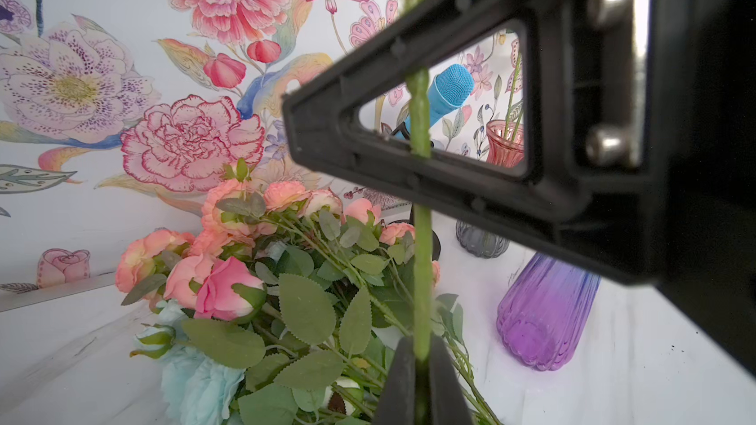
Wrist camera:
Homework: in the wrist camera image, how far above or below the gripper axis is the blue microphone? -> Up 2.2 centimetres
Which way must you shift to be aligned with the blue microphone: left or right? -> Right
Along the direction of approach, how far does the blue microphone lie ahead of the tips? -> About 32.2 centimetres
